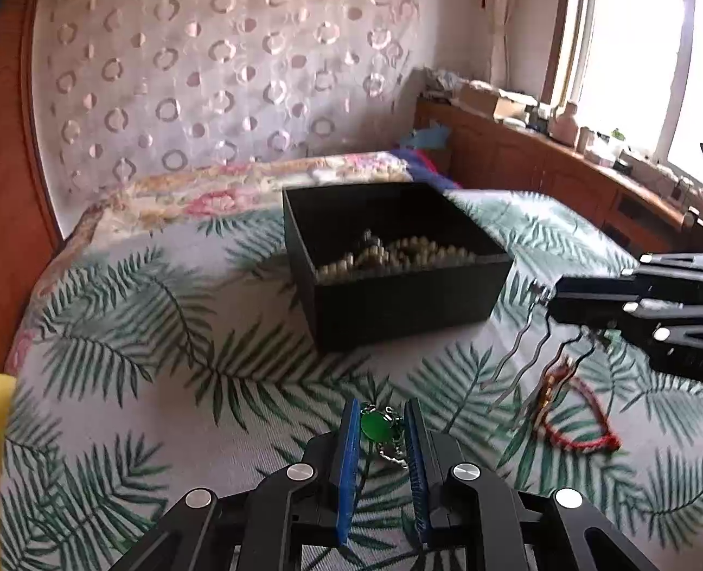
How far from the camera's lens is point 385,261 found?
0.231m

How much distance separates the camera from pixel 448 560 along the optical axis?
0.104 metres

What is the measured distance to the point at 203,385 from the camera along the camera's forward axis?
0.571 feet

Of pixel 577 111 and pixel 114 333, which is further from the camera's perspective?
pixel 577 111

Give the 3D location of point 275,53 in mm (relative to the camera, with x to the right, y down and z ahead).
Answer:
(-468, -1360, 1570)

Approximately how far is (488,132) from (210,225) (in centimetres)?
169.4

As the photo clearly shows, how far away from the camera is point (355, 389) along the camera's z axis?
0.586ft

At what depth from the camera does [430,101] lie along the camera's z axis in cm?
192.8

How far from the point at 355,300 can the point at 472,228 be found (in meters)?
0.113

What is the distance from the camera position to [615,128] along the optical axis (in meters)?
1.111

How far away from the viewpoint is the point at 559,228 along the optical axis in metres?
0.374

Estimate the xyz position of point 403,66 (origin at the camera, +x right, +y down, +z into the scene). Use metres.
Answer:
(0.298, -1.463, 1.851)

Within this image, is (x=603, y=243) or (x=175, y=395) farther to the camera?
(x=603, y=243)

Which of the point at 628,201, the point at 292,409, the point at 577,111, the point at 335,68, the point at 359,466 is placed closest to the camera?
the point at 359,466

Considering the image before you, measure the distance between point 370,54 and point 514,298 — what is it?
6.835 ft

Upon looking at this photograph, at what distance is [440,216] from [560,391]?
0.542 feet

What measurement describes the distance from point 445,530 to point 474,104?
201.9cm

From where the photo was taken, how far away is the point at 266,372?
0.184m

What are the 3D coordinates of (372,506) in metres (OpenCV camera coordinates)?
(0.008, 0.099, 0.127)

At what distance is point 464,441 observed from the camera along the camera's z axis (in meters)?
0.153

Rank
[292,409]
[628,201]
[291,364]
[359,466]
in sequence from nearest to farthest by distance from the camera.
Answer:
[359,466] → [292,409] → [291,364] → [628,201]

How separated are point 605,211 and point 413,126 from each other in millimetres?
1482

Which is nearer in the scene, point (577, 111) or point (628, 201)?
point (628, 201)
